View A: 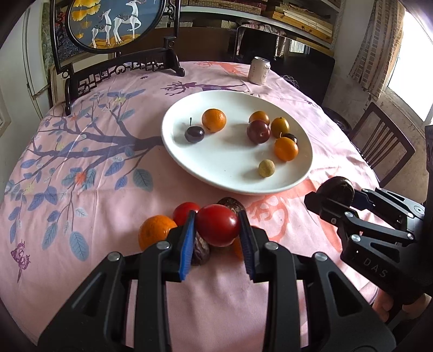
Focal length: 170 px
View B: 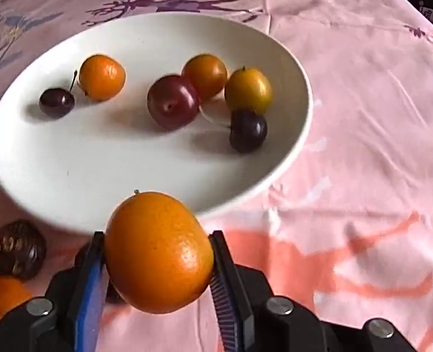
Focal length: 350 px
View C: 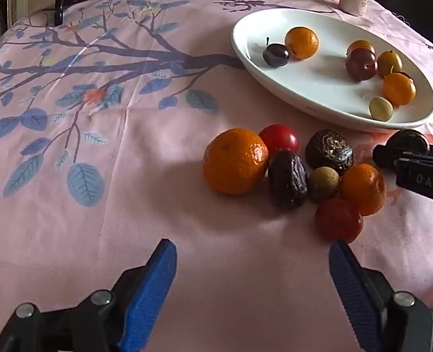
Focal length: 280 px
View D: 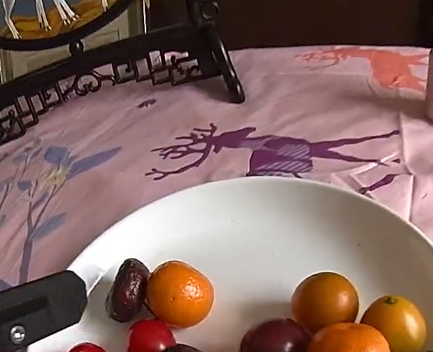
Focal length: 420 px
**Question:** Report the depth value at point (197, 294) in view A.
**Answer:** 13.3 cm.

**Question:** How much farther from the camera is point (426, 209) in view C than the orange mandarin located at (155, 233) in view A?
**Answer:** 5.6 cm.

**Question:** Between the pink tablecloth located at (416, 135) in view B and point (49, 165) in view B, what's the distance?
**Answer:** 29.4 cm.

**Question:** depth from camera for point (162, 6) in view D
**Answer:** 122.0 cm.

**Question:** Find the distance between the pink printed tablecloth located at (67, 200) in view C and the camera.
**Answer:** 18.4 cm.

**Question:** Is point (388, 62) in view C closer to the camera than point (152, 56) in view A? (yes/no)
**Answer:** Yes.

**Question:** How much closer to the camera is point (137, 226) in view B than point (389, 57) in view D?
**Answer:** 45.8 cm.

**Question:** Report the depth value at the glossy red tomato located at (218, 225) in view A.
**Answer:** 10.3 cm.

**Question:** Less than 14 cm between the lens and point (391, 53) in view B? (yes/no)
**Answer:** No.

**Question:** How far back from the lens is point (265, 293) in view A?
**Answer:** 14.0 cm.

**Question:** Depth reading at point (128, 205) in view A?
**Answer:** 18.3 cm.

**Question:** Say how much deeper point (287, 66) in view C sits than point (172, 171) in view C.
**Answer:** 8.9 cm.

